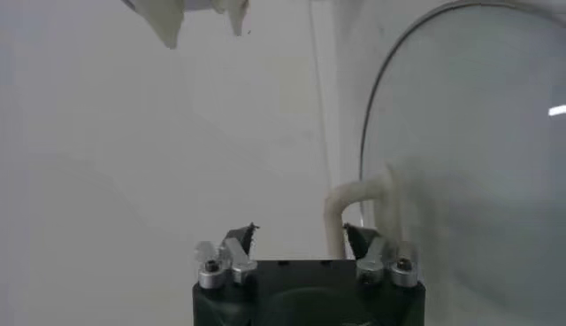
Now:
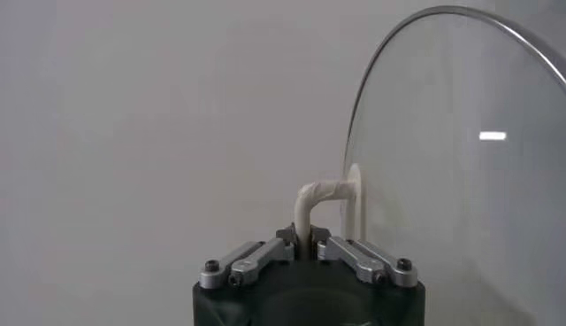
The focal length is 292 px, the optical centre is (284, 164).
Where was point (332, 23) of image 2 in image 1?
[200, 79]
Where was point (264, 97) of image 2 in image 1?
[126, 144]
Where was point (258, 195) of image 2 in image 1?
[111, 249]
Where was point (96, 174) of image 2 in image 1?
out of view
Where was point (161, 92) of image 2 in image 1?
[4, 132]
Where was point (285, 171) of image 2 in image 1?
[142, 223]
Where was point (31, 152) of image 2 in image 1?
out of view
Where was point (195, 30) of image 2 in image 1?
[55, 70]
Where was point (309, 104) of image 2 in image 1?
[172, 154]
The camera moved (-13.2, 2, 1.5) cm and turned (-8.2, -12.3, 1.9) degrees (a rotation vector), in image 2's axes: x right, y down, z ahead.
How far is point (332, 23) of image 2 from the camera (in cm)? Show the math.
Match in image 1: (200, 79)
Lens distortion: small
Corrected for the turn = (200, 79) rotated by (8.2, 12.3, -1.9) degrees = (259, 38)
Disparity in x = 259 - 332 = -73 px
Pixels from centre = 259 - 284 = -25 px
Depth = (focal length · move right - pixels from centre · move ahead) / disparity = (292 · (-13.2) - (-25) · 1.5) / (-73) = (-3854.4 - (-37.5)) / (-73) = -3816.9 / (-73) = 52.3 cm
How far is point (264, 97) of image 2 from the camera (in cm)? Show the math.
Match in image 1: (126, 144)
Lens distortion: small
Corrected for the turn = (126, 144) rotated by (8.2, 12.3, -1.9) degrees = (196, 109)
Disparity in x = 196 - 264 = -68 px
Pixels from centre = 196 - 284 = -88 px
Depth = (focal length · move right - pixels from centre · move ahead) / disparity = (292 · (-13.2) - (-88) · 1.5) / (-68) = (-3854.4 - (-132)) / (-68) = -3722.4 / (-68) = 54.7 cm
